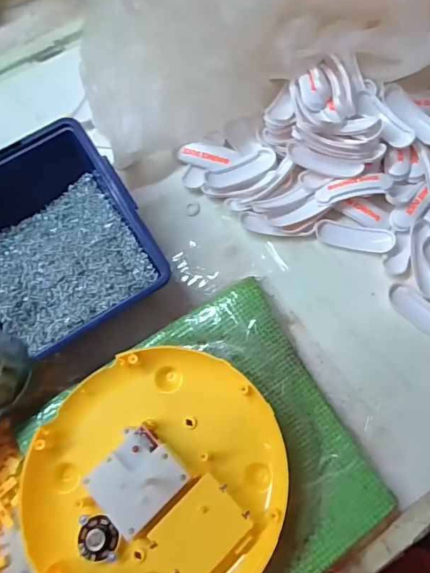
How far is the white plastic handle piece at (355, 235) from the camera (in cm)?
41.1
